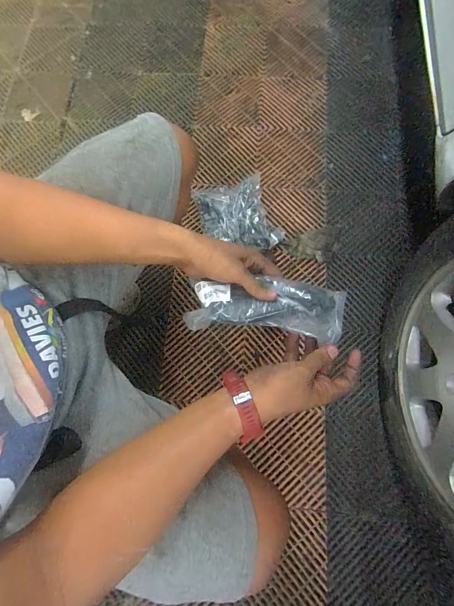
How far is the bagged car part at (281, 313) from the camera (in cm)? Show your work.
Opposite edges: (183, 315), (341, 332)
Real size ≈ 21.6 cm
Apparent size = √((341 - 183)² + (332 - 315)²) = 159 px
Focal length ≈ 290 px
Distance from the camera = focal length · real size / apparent size = 290 · 21.6 / 159 = 39.4 cm
